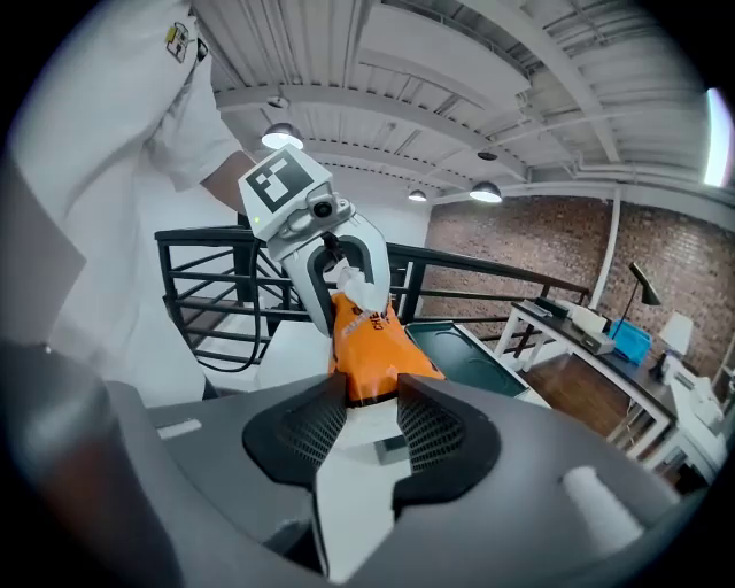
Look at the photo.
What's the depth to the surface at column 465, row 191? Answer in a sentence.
From where the picture was taken, the surface at column 465, row 191 is about 13.2 feet away.

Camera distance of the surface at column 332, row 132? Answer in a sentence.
The estimated depth of the surface at column 332, row 132 from the camera is 9.1 feet.

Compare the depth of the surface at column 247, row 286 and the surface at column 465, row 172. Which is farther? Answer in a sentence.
Checking the surface at column 247, row 286 against the surface at column 465, row 172, the farther from the camera turns out to be the surface at column 465, row 172.

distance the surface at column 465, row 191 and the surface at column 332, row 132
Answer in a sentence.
The distance from the surface at column 465, row 191 to the surface at column 332, row 132 is 12.0 feet.

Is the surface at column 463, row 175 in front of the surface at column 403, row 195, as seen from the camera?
yes

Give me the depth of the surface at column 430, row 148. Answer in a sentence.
From where the picture was taken, the surface at column 430, row 148 is about 9.4 feet away.

